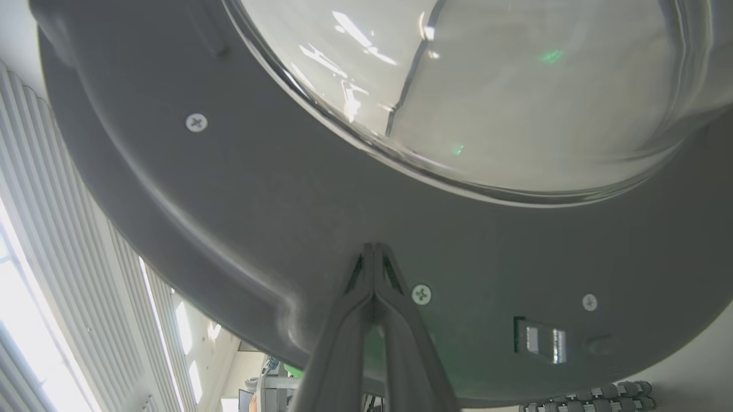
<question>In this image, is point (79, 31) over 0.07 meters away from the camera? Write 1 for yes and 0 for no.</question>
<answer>1</answer>
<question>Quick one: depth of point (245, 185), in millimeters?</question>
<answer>106 millimeters</answer>
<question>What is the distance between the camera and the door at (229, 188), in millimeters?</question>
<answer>104 millimeters</answer>
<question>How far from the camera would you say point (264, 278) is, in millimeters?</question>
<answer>100 millimeters</answer>
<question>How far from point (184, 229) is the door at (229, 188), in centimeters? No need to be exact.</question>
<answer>2 centimeters</answer>
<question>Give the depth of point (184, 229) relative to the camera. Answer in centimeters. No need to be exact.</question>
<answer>10 centimeters</answer>
